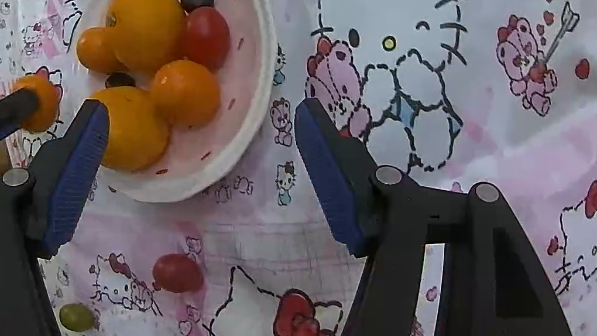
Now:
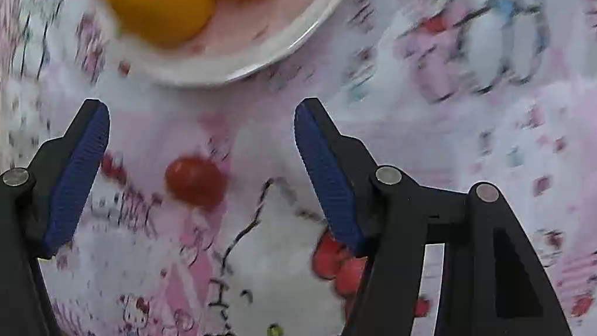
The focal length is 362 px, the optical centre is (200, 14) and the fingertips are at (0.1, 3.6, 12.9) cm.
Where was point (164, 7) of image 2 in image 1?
[127, 144]
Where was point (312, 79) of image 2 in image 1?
[251, 189]
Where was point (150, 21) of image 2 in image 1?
[117, 158]
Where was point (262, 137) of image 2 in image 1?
[222, 236]
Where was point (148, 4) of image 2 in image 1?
[115, 142]
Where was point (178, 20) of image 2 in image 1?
[139, 154]
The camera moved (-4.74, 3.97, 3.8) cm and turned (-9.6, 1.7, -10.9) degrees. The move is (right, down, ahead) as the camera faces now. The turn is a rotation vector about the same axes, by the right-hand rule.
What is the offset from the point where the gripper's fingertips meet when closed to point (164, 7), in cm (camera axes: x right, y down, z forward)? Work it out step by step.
Match in image 1: (127, 144)
Lens distortion: too large to triangulate
Depth ≈ 18.4 cm
Right of the camera = (x − centre x) × depth ÷ focal length = (164 − 200) × 18.4 ÷ 362 = -1.8 cm
Down from the camera = (y − centre y) × depth ÷ focal length = (7 − 14) × 18.4 ÷ 362 = -0.4 cm
Offset = (right, down, depth) − fingertips = (-1.8, -0.4, 18.4) − (0.1, 3.6, 12.9) = (-1.9, -4.0, 5.5) cm
Between the fingers? no
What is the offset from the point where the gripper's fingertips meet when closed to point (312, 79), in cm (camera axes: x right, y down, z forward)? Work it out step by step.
Match in image 1: (251, 189)
Lens distortion: noticeable, but triangulation still works here
With the camera's turn undone = (251, 189) rotated by (9.6, -1.7, 10.9) degrees = (211, 124)
Shift in x = 211 − 312 = -101 px
Pixels from centre = 211 − 200 = 11 px
Depth = (focal length × move right − pixels from centre × move ahead) ÷ shift = (362 × (-4.74) − 11 × 3.8) ÷ (-101) = (-1715.88 − 41.8) ÷ (-101) = -1757.68 ÷ (-101) = 17.4 cm
Right of the camera ≈ 5.6 cm
Down from the camera ≈ 3.3 cm
Offset = (right, down, depth) − fingertips = (5.6, 3.3, 17.4) − (0.1, 3.6, 12.9) = (5.5, -0.3, 4.5) cm
Between the fingers? no
